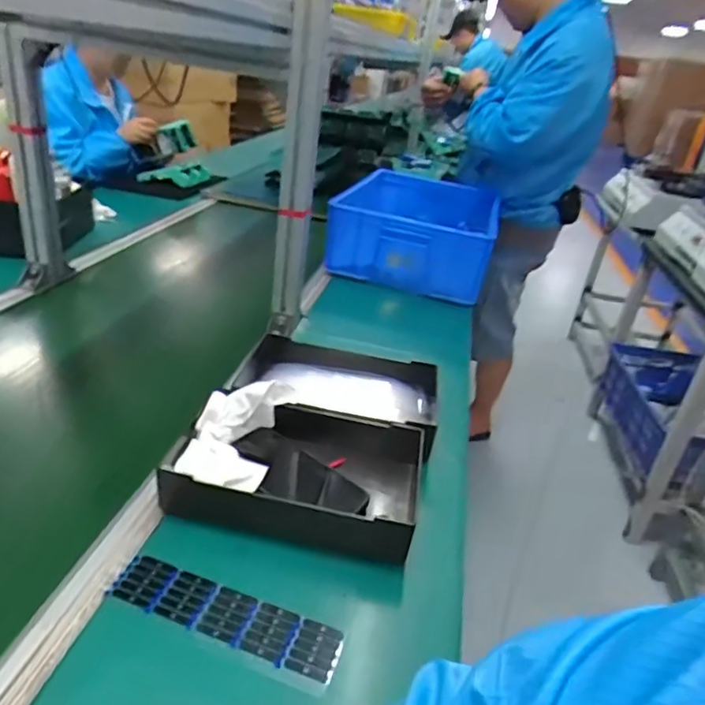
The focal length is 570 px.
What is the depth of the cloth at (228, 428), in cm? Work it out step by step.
Endpoints: (261, 381), (221, 487)
Actual size: about 12.5 cm
Size in the image = sqrt((261 - 221)^2 + (487 - 381)^2) = 113 px
Distance from the camera = focal length * actual size / size in the image = 570 * 12.5 / 113 = 63.1 cm
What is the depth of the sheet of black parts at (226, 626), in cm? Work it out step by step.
Endpoints: (121, 572), (338, 665)
Actual size: about 19.6 cm
Size in the image = sqrt((338 - 121)^2 + (665 - 572)^2) = 236 px
Distance from the camera = focal length * actual size / size in the image = 570 * 19.6 / 236 = 47.3 cm
